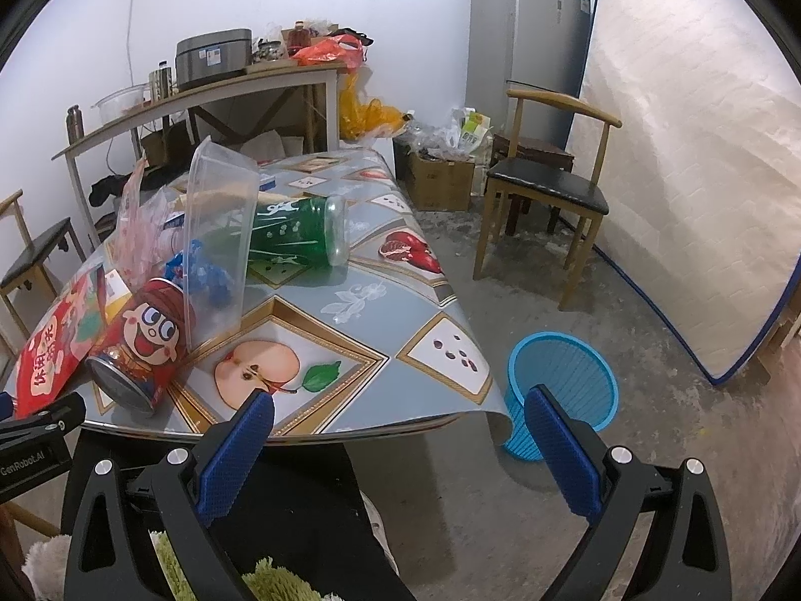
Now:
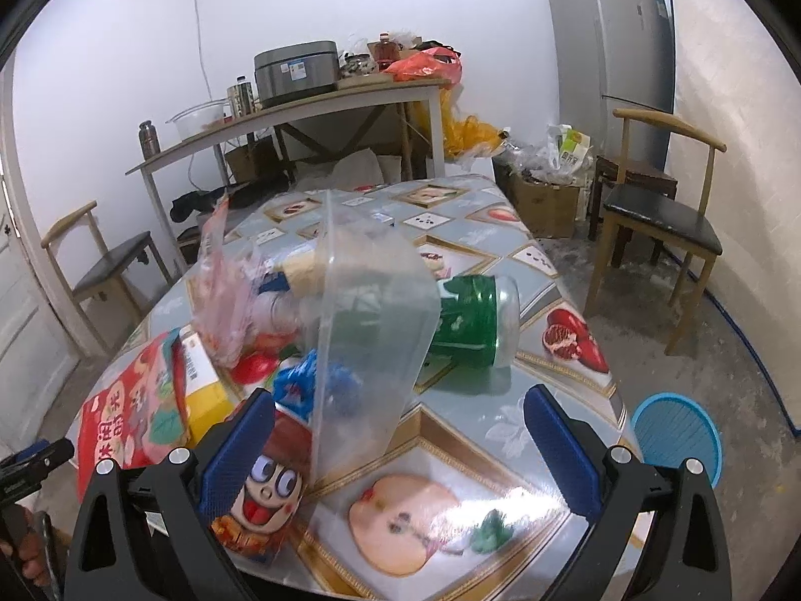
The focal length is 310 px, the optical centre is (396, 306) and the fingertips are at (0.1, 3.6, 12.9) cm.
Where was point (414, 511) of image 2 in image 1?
[261, 363]
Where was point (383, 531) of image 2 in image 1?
[237, 379]
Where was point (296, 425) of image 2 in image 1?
[176, 291]
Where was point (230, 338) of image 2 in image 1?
[140, 265]
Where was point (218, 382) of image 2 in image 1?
[130, 293]
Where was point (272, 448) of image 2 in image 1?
[160, 304]
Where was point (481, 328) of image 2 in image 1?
[314, 230]
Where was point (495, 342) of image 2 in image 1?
[325, 242]
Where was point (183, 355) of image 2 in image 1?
[104, 281]
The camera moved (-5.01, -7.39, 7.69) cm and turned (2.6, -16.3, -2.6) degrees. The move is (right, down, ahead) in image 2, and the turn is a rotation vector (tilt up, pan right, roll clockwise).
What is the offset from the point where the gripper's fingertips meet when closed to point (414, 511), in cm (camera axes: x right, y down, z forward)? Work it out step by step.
Same point in image 1: (261, 363)
Lens distortion: too large to triangulate
Depth by eye: about 15.8 cm
Right of the camera: about 1.0 cm
Down from the camera: about 12.4 cm
From the fingertips = (right, down, depth) - fingertips = (1.0, 12.4, 15.8) - (0.1, 3.6, 12.9) = (0.9, 8.8, 2.9) cm
Between the fingers? no
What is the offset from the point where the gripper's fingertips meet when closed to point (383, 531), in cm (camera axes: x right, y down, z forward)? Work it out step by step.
Same point in image 1: (237, 379)
Lens distortion: too large to triangulate
Depth by eye: about 14.8 cm
Right of the camera: about -0.8 cm
Down from the camera: about 13.4 cm
From the fingertips = (right, down, depth) - fingertips = (-0.8, 13.4, 14.8) - (0.1, 3.6, 12.9) = (-0.9, 9.8, 1.9) cm
Between the fingers? no
